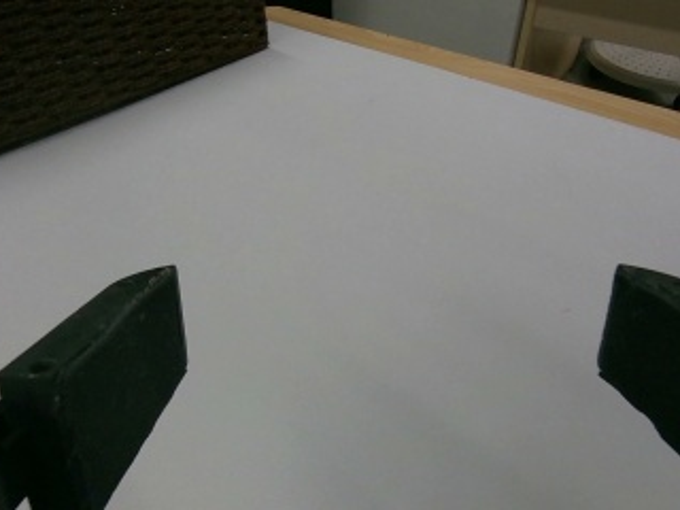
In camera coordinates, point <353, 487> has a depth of 18.4 centimetres.
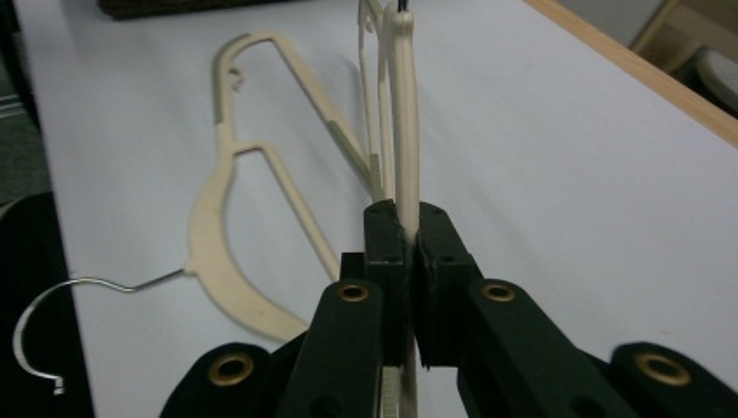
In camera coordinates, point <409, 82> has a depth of 8.6 centimetres.
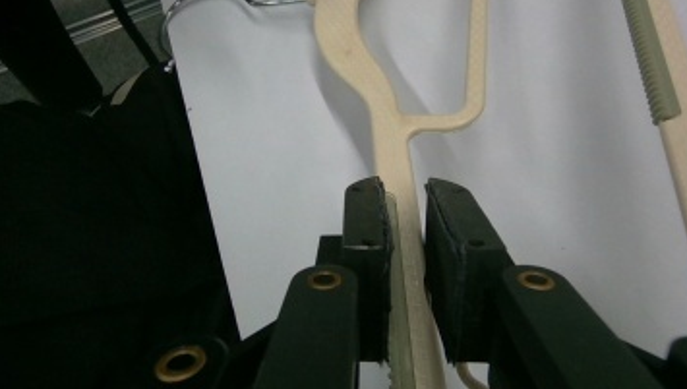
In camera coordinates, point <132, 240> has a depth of 23.3 centimetres.
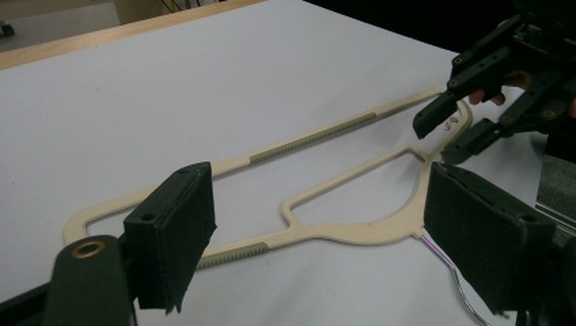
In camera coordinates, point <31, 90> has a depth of 29.6 centimetres.
